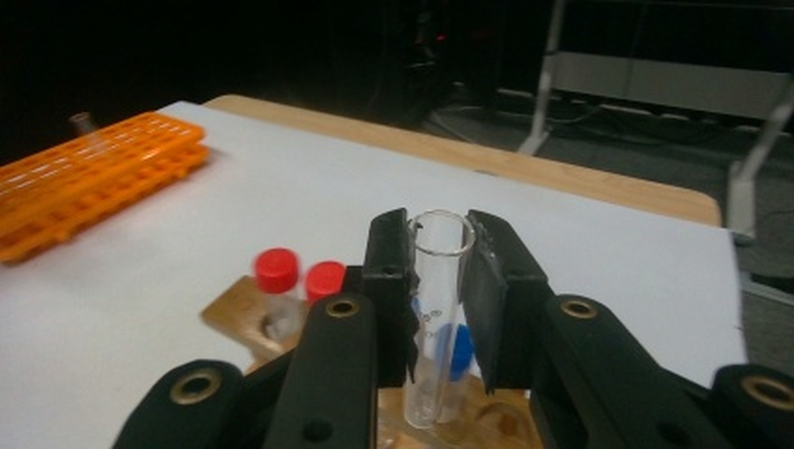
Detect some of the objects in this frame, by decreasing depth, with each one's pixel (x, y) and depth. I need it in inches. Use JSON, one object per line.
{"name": "orange test tube rack", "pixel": [47, 197], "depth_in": 15.4}
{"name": "red-capped vial", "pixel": [276, 270], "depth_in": 7.0}
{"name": "red-capped vial", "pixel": [324, 279], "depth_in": 6.8}

